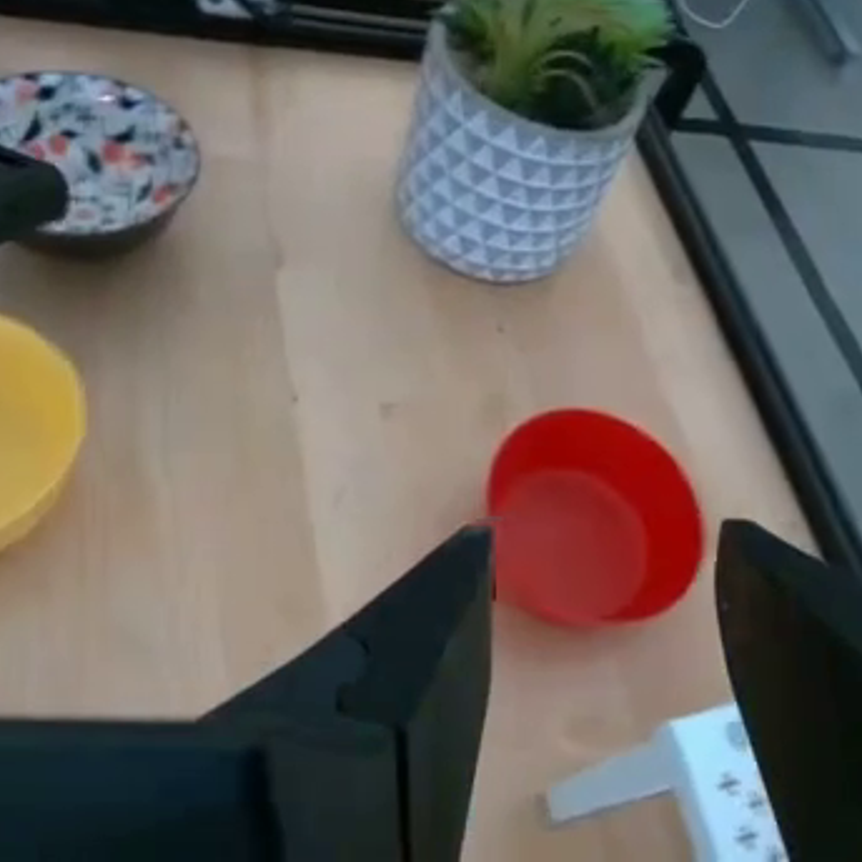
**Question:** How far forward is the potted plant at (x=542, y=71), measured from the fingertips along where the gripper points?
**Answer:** 370 millimetres.

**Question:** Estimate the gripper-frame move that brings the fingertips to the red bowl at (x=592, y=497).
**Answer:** Right: 29 millimetres, down: 150 millimetres, forward: 321 millimetres.

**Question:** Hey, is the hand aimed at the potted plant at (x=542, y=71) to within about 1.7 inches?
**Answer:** No.

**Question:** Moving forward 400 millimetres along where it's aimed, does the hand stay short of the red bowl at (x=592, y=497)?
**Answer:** No.

